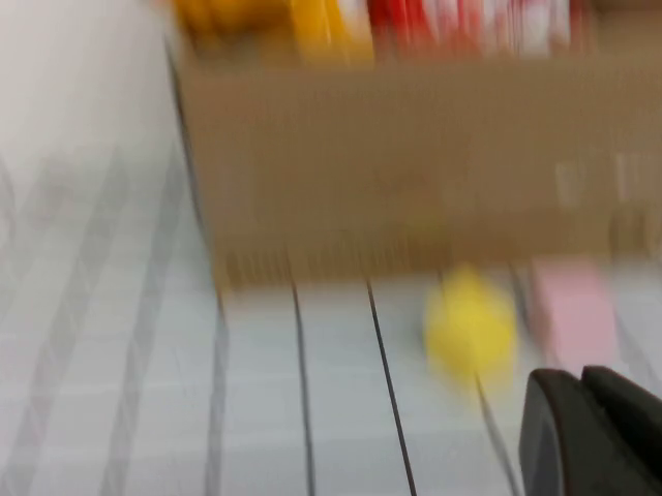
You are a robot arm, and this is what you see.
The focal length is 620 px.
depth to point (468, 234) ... 15.5 in
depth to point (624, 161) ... 14.8 in
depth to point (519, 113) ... 13.7 in
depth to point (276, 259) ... 15.3 in
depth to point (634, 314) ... 15.5 in
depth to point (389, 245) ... 15.5 in
